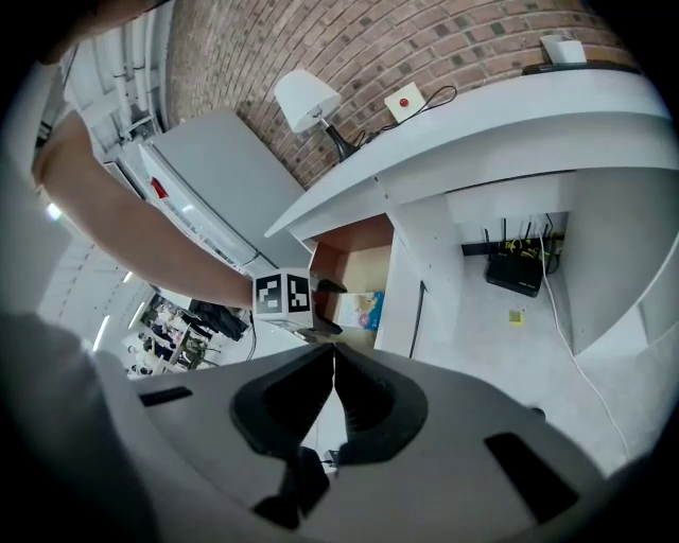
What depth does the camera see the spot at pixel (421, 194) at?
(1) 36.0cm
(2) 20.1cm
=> (2)
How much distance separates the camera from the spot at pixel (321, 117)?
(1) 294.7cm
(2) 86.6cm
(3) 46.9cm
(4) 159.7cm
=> (3)
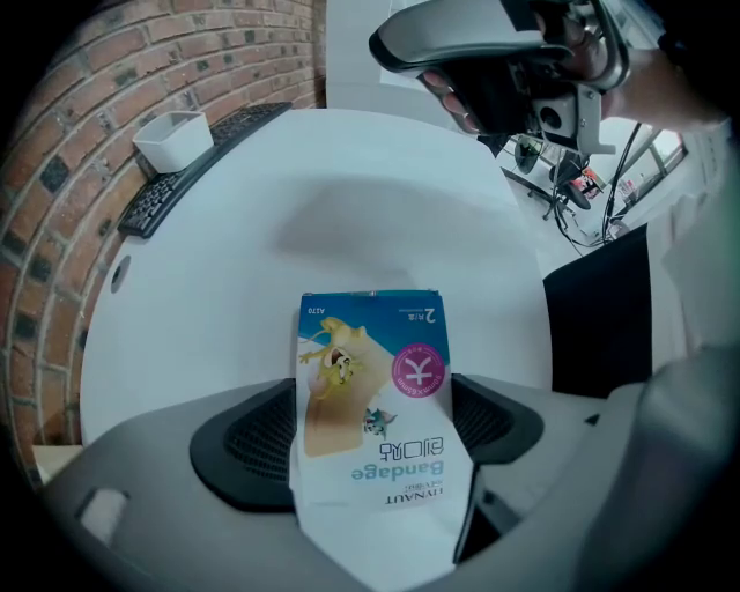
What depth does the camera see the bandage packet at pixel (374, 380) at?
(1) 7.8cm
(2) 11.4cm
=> (1)
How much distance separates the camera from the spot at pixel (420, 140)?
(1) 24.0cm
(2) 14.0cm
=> (1)
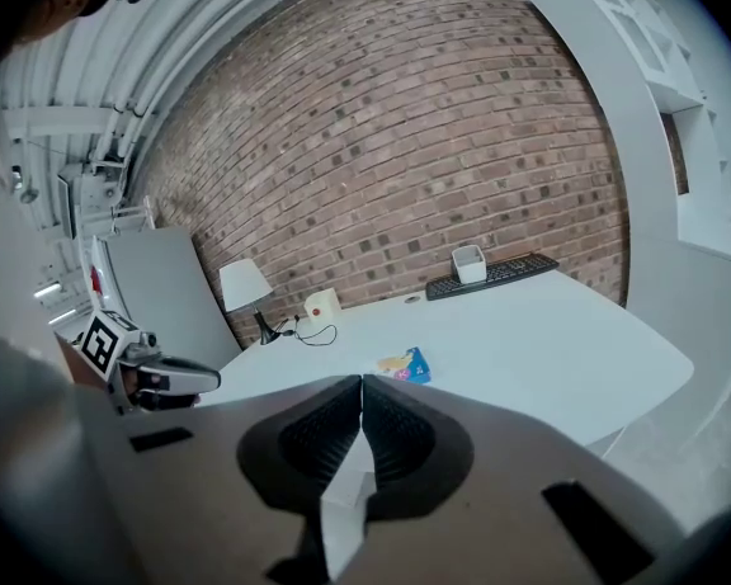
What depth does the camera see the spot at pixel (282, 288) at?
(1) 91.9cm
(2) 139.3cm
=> (1)
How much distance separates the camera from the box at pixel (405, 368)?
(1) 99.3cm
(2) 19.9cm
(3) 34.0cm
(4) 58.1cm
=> (3)
